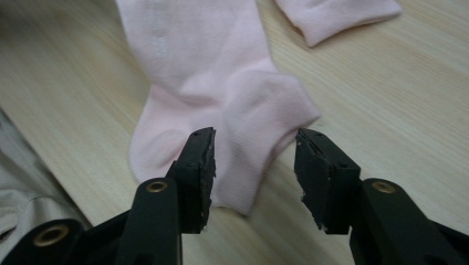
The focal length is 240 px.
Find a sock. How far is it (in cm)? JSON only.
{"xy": [220, 88], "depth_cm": 14.0}
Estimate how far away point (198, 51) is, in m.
0.14
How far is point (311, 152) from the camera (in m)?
0.08
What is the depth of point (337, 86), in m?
0.14
